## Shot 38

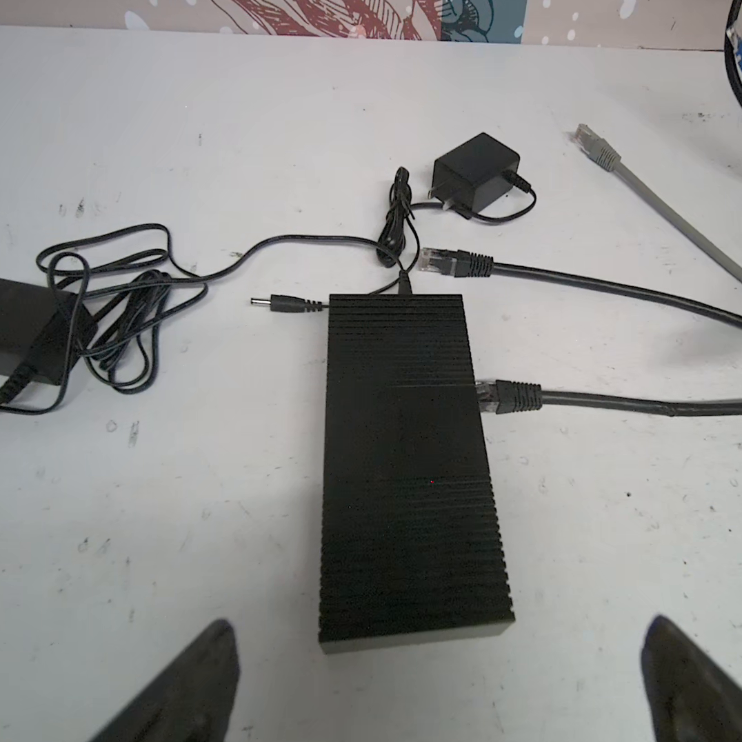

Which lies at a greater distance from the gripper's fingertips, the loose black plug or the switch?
the loose black plug
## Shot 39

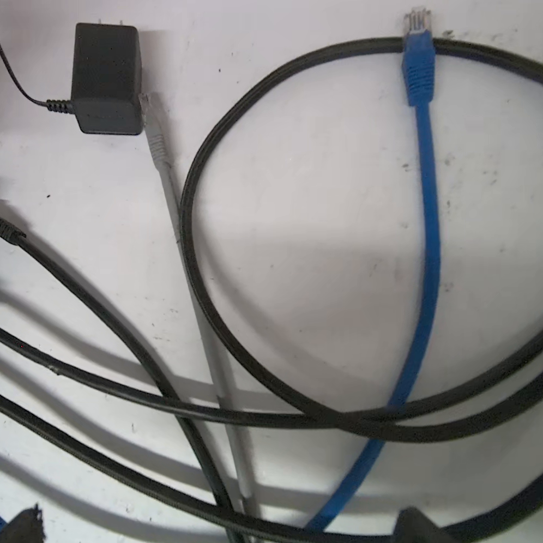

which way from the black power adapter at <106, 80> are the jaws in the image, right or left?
right
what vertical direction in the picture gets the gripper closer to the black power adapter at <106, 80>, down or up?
up
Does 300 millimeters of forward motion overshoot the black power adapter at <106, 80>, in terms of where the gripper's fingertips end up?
yes
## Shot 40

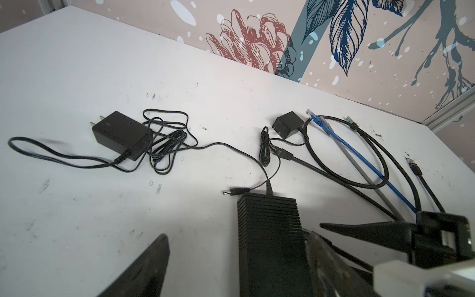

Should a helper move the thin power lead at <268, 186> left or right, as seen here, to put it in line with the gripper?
left
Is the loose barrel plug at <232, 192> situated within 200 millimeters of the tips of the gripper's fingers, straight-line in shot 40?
yes
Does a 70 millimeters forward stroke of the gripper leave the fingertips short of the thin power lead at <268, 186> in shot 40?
yes
